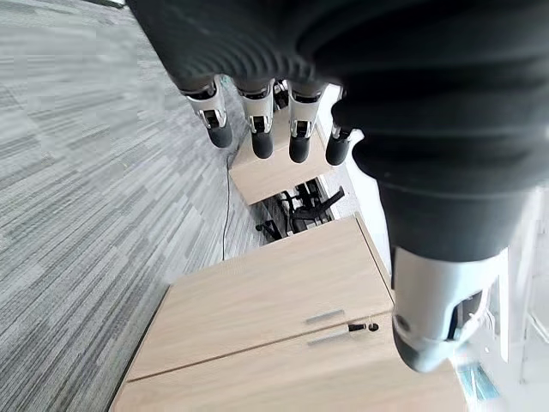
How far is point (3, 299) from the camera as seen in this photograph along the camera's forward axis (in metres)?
0.607

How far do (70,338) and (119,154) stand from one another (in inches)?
28.33

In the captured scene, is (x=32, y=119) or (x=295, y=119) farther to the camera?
(x=32, y=119)

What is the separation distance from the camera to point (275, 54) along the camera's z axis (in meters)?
0.068

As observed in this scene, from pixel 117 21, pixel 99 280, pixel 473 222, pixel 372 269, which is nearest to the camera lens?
pixel 473 222

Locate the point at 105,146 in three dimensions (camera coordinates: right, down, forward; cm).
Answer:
(-69.0, -29.5, 106.0)

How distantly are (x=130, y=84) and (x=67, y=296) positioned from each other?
111.4 cm

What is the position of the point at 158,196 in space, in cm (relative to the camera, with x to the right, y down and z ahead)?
(-56.1, -11.1, 123.6)

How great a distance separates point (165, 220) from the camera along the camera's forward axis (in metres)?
1.224

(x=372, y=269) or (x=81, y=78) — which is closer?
(x=372, y=269)

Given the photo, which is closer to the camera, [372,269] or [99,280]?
[372,269]

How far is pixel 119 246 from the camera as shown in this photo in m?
0.950

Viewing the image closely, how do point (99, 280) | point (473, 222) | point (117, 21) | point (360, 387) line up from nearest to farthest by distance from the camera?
point (473, 222) → point (360, 387) → point (99, 280) → point (117, 21)

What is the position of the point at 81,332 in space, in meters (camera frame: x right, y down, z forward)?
(-0.547, 0.309, 0.741)

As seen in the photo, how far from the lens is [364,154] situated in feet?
0.225

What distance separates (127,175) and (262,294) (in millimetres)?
776

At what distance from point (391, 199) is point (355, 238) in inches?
30.48

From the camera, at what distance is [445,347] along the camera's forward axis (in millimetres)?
86

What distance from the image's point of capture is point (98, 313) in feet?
2.621

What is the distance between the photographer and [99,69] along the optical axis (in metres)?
1.190

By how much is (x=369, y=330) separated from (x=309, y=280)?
0.766 feet

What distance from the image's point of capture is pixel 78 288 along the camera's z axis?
771 millimetres

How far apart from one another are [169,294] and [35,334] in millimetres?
427
